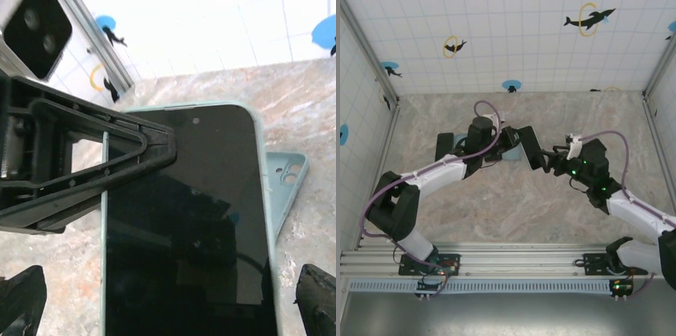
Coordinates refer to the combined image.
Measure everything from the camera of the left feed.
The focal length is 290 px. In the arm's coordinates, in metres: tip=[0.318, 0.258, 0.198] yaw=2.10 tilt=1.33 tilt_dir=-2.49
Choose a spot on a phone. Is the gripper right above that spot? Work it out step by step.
Phone: at (185, 220)
Spot straight below the gripper: (205, 312)
Error right in the image ≈ 0.003 m
Error up in the image ≈ 0.031 m
Image right, in the arm's axes = (cos(yaw), sin(yaw)) = (cos(2.10), sin(2.10)) = (-0.505, 0.863)
Image up, in the arm's axes = (-sin(yaw), cos(yaw)) = (-0.863, -0.505)
Move = error right × image right + error up × image up = 0.003 × (-0.505, 0.863) + 0.031 × (-0.863, -0.505) = (-0.028, -0.013) m
New position = tip + move = (0.318, 0.258) + (-0.028, -0.013) = (0.290, 0.245) m
Distance to move = √((-0.028)² + (-0.013)²) = 0.031 m
Lined up (within 0.02 m)? 0.031 ≥ 0.02, so no
